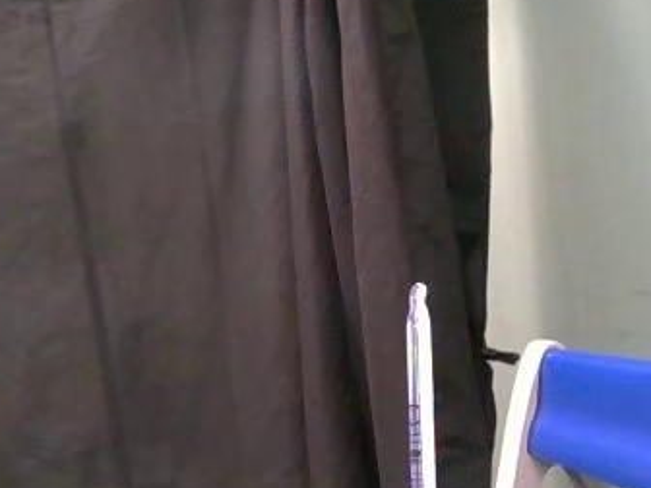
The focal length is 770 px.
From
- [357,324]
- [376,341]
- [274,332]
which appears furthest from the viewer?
[274,332]

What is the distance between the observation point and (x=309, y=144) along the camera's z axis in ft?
3.383

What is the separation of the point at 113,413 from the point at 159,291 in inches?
7.55

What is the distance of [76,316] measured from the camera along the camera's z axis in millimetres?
1137

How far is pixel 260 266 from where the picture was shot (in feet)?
3.669

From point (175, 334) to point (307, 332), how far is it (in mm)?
246

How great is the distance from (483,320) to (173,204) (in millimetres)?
498

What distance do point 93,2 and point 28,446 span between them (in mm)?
655

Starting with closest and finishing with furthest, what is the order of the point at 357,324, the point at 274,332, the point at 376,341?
the point at 376,341
the point at 357,324
the point at 274,332

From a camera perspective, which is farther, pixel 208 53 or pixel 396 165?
pixel 208 53

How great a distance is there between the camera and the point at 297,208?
40.53 inches

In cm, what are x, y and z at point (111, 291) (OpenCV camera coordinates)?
(-31.2, 7.1, 114.1)

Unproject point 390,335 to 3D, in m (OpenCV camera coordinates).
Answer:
(0.075, 0.106, 0.868)

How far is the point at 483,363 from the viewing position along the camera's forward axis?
1.200m

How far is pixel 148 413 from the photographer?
3.712 ft

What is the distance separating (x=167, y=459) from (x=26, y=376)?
0.779ft

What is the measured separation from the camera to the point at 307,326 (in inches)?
39.16

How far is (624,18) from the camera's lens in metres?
0.967

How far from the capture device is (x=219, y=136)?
1.158m

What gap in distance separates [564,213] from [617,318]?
190 mm

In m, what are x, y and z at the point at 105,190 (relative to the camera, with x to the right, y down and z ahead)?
(-0.320, -0.076, 1.148)

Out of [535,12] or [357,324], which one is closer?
[357,324]
